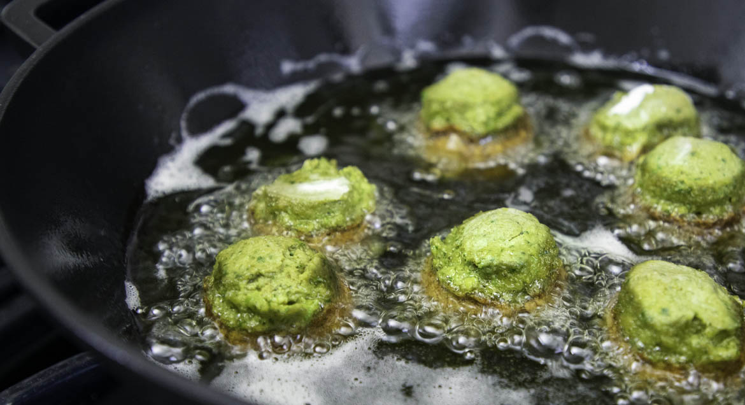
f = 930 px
<question>check: width of the green falafel ball at x=270, y=285 < 100 millimetres? (yes/no)</question>
<answer>yes</answer>
<question>Estimate depth: the green falafel ball at x=270, y=285. Measure in mm. A rough figure will do. Don't use digits.</question>
<answer>three hundred one millimetres</answer>
